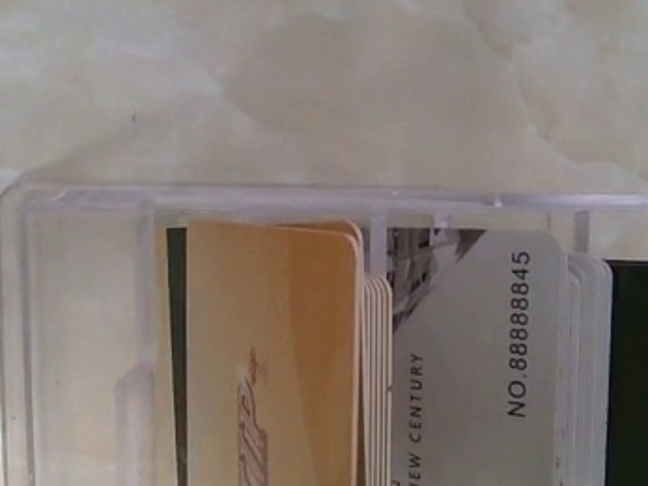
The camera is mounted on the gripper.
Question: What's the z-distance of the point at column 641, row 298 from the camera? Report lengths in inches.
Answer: 4.7 in

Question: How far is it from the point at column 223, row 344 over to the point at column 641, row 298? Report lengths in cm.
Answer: 6.8 cm

